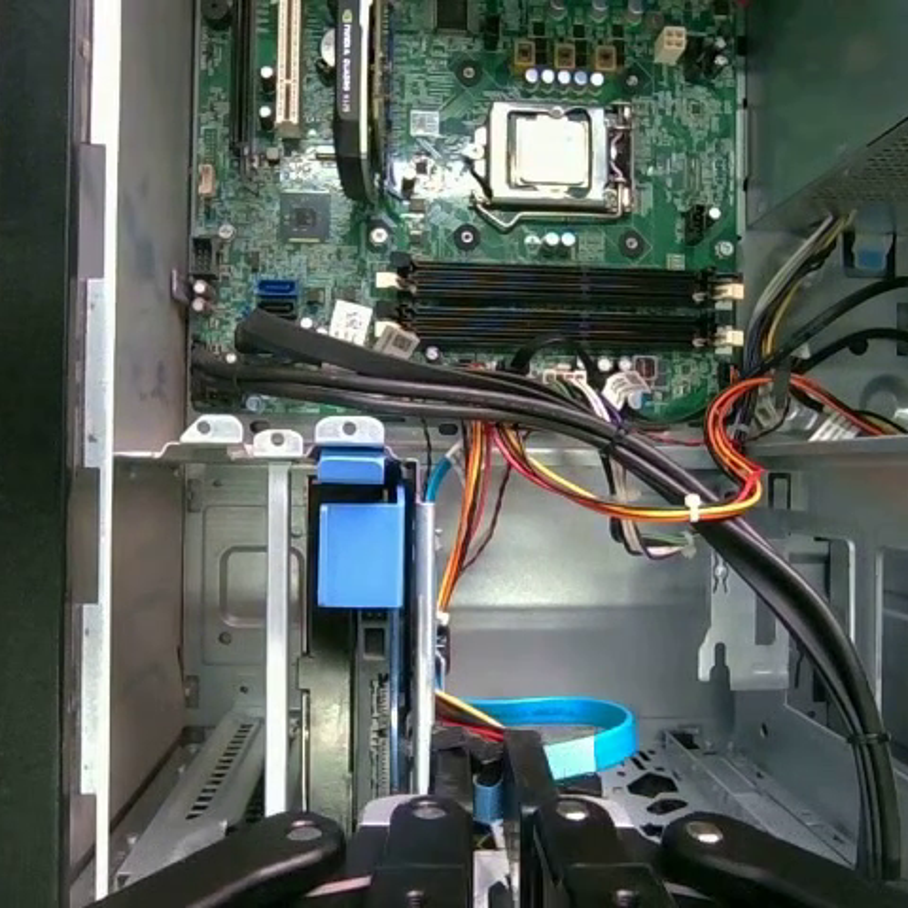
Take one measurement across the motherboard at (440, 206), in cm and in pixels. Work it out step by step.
Real size ~ 24.3 cm
Edges: (193, 203), (734, 211)
Apparent size = sqrt((734 - 193)**2 + (211 - 203)**2) = 541 px
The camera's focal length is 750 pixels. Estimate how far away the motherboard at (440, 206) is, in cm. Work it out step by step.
Distance = focal length * real size / apparent size = 750 * 24.3 / 541 = 33.7 cm
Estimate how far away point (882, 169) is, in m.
0.281
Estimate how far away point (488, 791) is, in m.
0.142
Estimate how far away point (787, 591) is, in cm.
24.1
